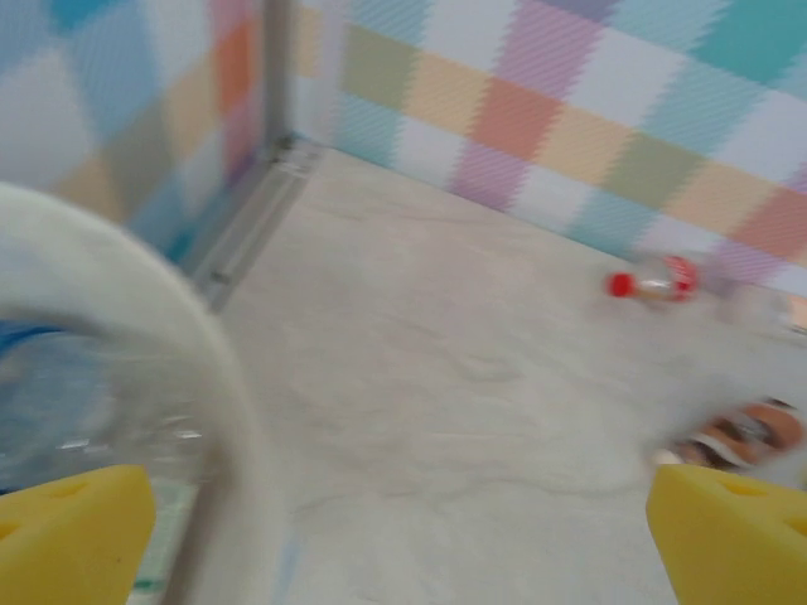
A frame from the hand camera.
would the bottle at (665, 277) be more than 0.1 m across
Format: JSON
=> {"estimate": false}
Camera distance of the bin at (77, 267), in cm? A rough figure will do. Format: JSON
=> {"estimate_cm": 21}
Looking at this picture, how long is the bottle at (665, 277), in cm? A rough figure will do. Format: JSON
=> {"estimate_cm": 10}
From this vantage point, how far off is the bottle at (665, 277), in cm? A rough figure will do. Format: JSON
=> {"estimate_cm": 59}
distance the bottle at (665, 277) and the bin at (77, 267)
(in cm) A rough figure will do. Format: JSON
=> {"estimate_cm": 60}
